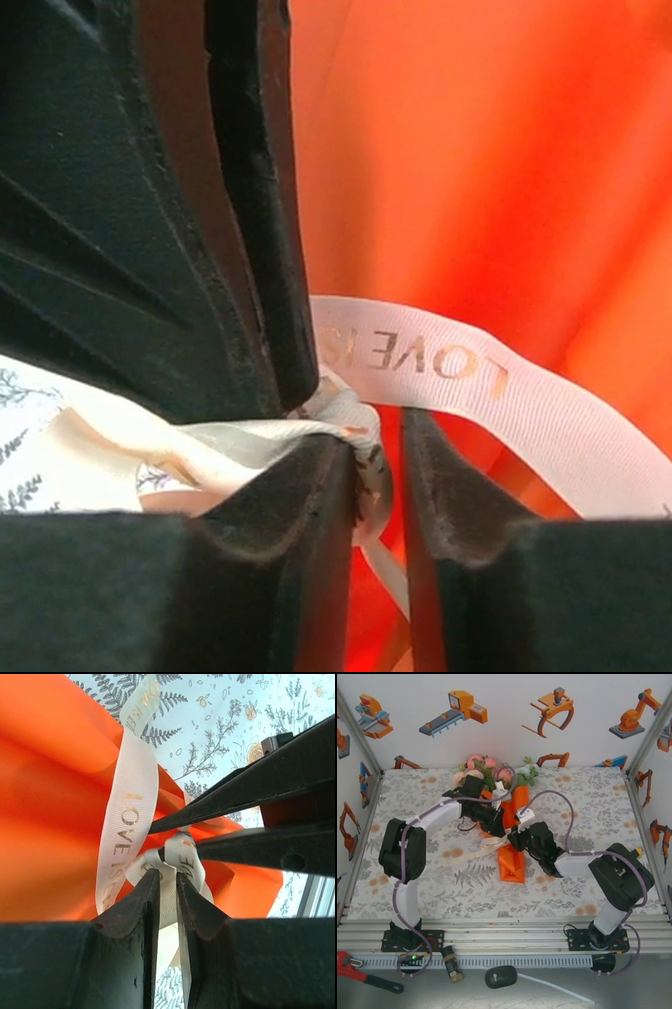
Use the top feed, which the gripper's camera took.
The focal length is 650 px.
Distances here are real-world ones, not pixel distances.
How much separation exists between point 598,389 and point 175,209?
11.7 cm

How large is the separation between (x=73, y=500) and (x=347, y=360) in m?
0.139

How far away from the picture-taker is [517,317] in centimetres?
19.4

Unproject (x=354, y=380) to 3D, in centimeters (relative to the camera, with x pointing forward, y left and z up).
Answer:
(14.7, -0.4, -1.0)

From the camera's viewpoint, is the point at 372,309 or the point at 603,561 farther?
the point at 372,309

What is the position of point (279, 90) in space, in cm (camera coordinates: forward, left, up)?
(11.1, 0.9, 4.1)

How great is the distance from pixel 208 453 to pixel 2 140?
66 mm

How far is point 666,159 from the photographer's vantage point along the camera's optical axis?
17.7 centimetres

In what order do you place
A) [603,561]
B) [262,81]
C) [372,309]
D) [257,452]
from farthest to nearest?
[372,309] > [257,452] > [262,81] > [603,561]

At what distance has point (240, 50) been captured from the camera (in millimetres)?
97

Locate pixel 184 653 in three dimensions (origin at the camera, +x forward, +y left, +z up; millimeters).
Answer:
(37, 8, -18)

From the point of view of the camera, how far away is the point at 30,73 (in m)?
0.079

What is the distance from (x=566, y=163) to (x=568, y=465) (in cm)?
9.7

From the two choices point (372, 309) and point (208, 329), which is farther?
point (372, 309)

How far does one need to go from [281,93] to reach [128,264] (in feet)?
0.128

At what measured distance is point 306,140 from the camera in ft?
0.647

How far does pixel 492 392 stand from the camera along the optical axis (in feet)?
0.454

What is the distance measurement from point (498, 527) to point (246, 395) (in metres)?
0.054

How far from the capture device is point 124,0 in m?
0.066

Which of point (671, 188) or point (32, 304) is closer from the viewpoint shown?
point (32, 304)

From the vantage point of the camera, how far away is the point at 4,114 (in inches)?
3.33

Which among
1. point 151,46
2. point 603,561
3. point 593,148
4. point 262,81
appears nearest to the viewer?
point 603,561

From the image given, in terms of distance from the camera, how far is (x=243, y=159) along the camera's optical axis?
108mm
